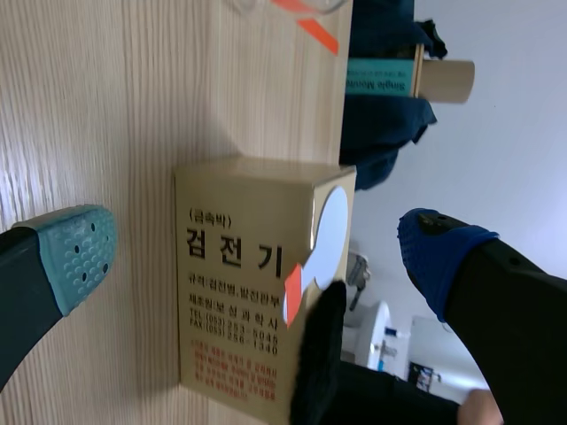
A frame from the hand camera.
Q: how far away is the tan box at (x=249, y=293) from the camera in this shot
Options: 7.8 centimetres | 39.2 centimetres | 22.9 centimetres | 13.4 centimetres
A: 22.9 centimetres
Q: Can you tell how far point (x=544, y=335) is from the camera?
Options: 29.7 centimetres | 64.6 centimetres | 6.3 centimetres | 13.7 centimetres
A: 6.3 centimetres
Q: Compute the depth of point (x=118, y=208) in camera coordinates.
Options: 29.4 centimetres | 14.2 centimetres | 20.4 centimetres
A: 20.4 centimetres
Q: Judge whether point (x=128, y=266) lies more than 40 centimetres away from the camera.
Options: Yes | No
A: No
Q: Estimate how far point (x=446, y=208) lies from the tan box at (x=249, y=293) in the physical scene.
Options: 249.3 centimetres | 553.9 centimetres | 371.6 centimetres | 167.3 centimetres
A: 167.3 centimetres
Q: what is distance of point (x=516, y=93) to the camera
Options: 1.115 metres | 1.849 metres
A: 1.115 metres
